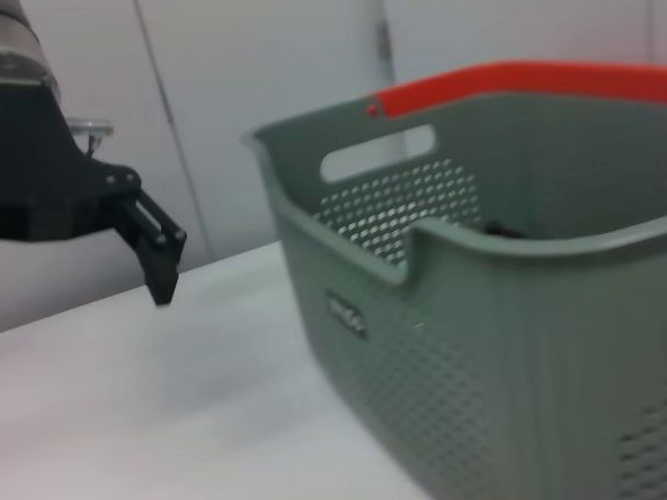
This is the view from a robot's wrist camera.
The surface at (373,190) appears at a camera distance of 22.6 inches.
The camera sees the surface at (36,97) at a depth of 14.5 inches.
In the real scene, the surface at (439,364) and the surface at (36,97) are separated by 9.9 inches, point to point.
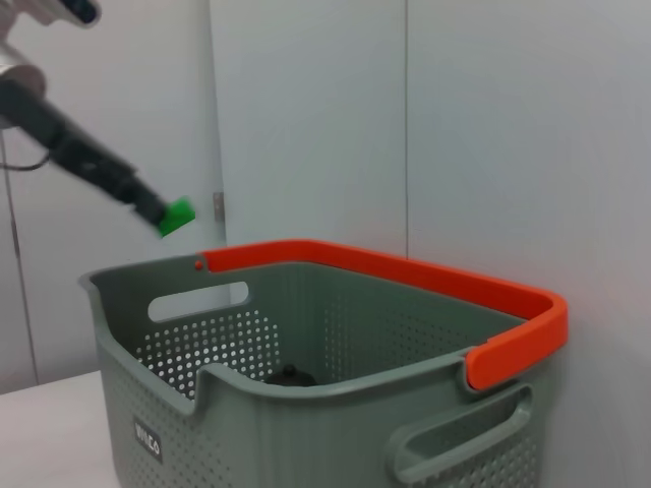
The surface at (115,77) appears at a camera distance of 30.1 inches.
The camera sees the surface at (202,416) at a depth of 13.7 inches.
In the real scene, the surface at (522,26) and the surface at (465,51) are separated by 2.1 inches, point to point.
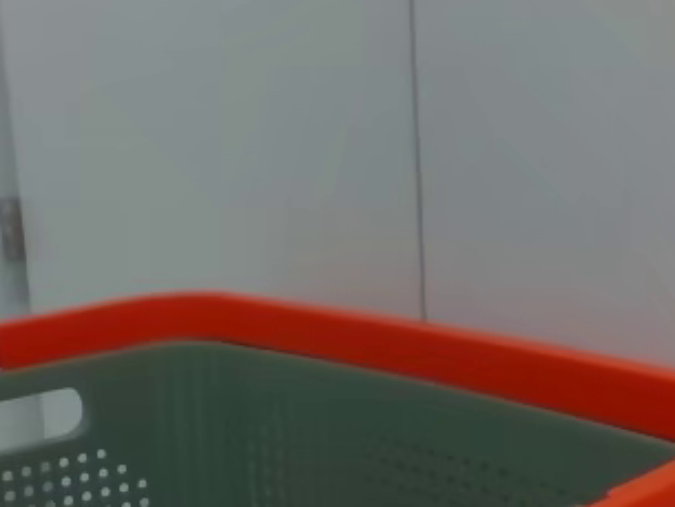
The surface at (543,295) appears at a camera distance of 20.9 inches.
The camera sees the surface at (580,125) at a depth of 19.8 inches.
In the real scene, the surface at (253,171) and the surface at (543,295) are separated by 7.3 inches, point to point.
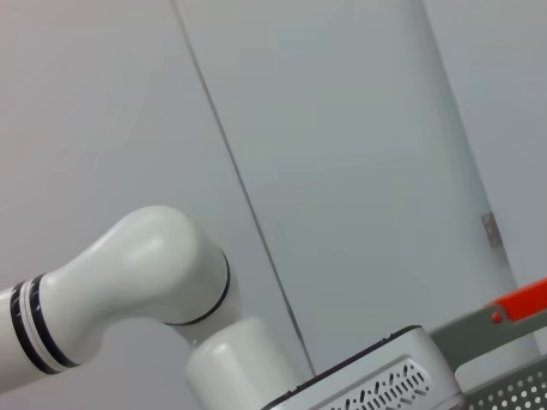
The surface at (396,164) appears at a camera distance of 32.3 inches.
The camera sees the surface at (86,24) at a depth of 30.6 inches.
In the real scene, the surface at (426,30) and the surface at (285,300) are separated by 13.5 inches, point to point.
